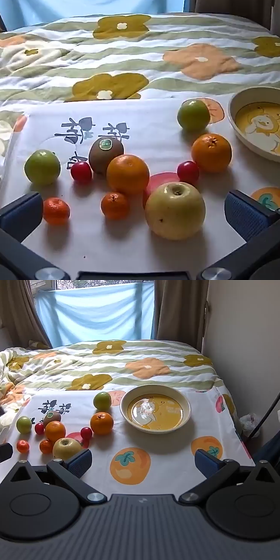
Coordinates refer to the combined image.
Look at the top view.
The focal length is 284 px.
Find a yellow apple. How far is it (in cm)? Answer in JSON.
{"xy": [175, 211], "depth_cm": 30.7}
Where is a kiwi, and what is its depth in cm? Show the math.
Pixel: (105, 153)
Edge pixels: (91, 168), (117, 137)
Span in pixels = sqrt((117 - 91)^2 + (168 - 137)^2) = 40 px
Physical span: about 6.1 cm
Distance = focal length * physical span / span in pixels = 284 * 6.1 / 40 = 43.3 cm
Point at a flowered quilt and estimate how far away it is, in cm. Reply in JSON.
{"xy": [101, 56], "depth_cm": 111.6}
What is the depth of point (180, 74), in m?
0.97
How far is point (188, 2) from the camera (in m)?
1.60
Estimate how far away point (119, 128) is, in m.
0.50
